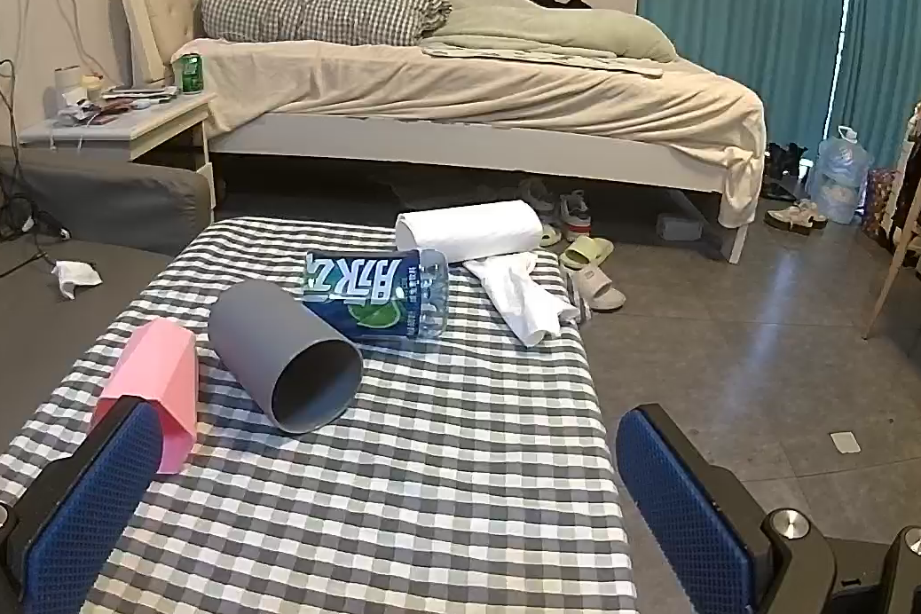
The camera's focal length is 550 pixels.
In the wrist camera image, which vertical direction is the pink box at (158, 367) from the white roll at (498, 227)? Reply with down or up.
Down.
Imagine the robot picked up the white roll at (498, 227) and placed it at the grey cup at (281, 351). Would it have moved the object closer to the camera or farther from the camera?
Closer.
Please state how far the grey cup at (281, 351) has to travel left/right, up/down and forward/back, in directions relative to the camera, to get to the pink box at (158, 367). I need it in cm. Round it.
Left 8 cm, then down 1 cm, then back 1 cm.
